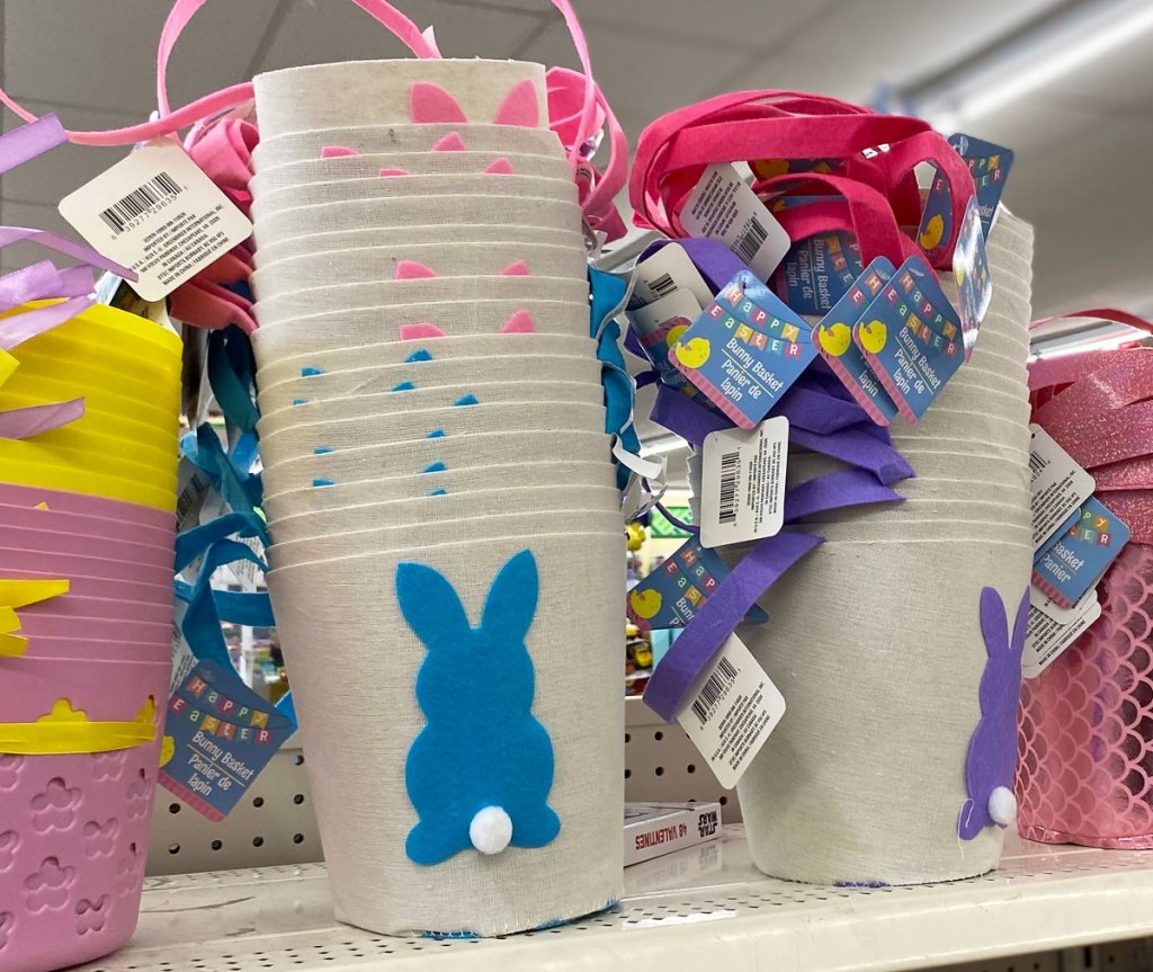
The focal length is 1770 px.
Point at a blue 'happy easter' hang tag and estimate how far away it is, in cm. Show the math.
Pixel: (848, 350)
Edge pixels: (868, 265), (874, 421)
Span in pixels = sqrt((874 - 868)**2 + (421 - 265)**2) = 156 px
Physical span ~ 6.2 cm
Depth = focal length * physical span / span in pixels = 1770 * 6.2 / 156 = 70.3 cm
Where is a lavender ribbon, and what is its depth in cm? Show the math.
Pixel: (721, 618)
Edge pixels: (650, 706), (797, 533)
Span in pixels = sqrt((797 - 650)**2 + (706 - 533)**2) = 227 px
Physical span ~ 9.2 cm
Depth = focal length * physical span / span in pixels = 1770 * 9.2 / 227 = 71.7 cm
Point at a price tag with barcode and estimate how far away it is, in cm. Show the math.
Pixel: (157, 216)
Edge pixels: (66, 196), (247, 238)
Span in pixels = sqrt((247 - 66)**2 + (238 - 196)**2) = 186 px
Physical span ~ 7.1 cm
Depth = focal length * physical span / span in pixels = 1770 * 7.1 / 186 = 67.6 cm
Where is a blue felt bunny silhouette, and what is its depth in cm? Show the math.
Pixel: (475, 719)
Edge pixels: (482, 853), (500, 569)
Span in pixels = sqrt((500 - 482)**2 + (853 - 569)**2) = 285 px
Physical span ~ 10.5 cm
Depth = focal length * physical span / span in pixels = 1770 * 10.5 / 285 = 65.2 cm
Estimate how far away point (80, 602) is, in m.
0.636
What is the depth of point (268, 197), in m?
0.694
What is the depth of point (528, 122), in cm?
71.1
